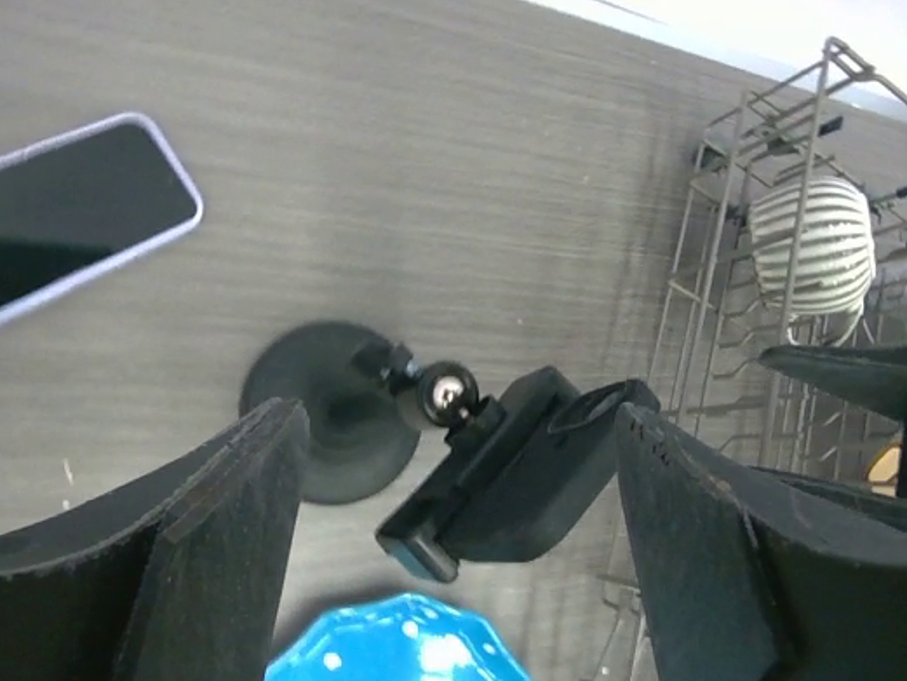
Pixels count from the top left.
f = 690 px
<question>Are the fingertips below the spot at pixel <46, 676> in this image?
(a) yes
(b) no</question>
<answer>b</answer>
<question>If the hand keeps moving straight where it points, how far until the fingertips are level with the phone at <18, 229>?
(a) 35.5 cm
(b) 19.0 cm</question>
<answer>b</answer>
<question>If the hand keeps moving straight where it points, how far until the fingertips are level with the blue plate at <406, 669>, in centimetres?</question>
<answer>2.3 cm.</answer>
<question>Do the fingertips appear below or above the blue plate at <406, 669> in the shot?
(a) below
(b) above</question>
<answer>b</answer>
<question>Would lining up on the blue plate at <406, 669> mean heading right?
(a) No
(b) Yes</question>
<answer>a</answer>
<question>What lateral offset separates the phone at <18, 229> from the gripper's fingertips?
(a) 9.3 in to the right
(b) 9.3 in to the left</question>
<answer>b</answer>
